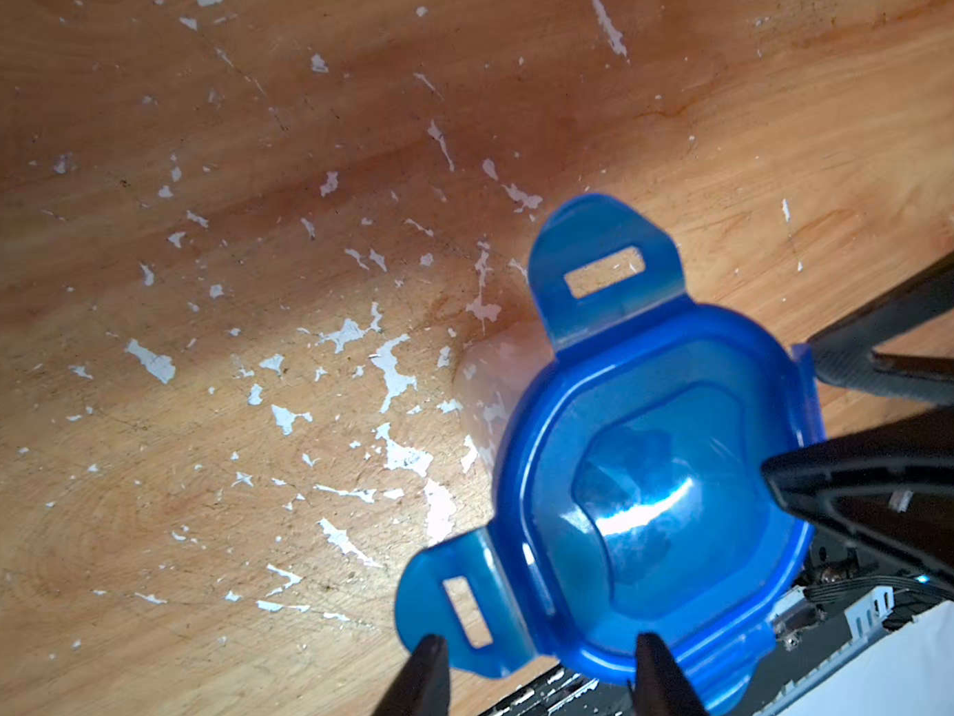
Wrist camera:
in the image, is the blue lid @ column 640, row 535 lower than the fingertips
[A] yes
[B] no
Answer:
B
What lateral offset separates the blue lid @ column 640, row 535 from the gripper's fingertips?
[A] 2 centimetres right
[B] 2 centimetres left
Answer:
A
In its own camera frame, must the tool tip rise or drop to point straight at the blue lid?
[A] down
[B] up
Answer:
B
